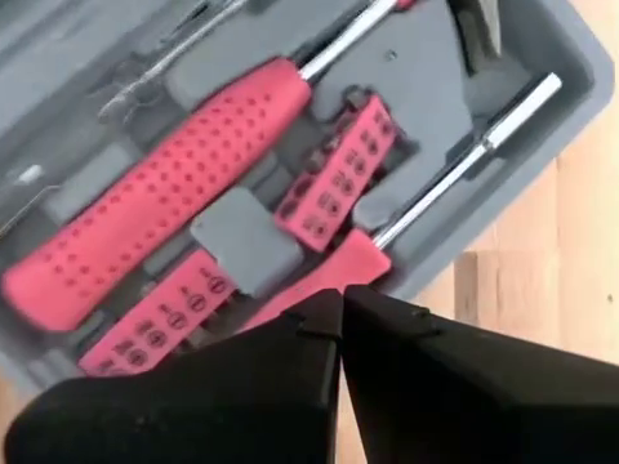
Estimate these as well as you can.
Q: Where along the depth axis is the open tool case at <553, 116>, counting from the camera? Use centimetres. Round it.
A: The depth is 15 centimetres.
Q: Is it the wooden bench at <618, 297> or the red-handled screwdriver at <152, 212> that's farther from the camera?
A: The more distant is the wooden bench.
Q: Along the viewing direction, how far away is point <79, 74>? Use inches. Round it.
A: 5 inches from the camera.
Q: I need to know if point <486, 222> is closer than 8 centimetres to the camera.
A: No.
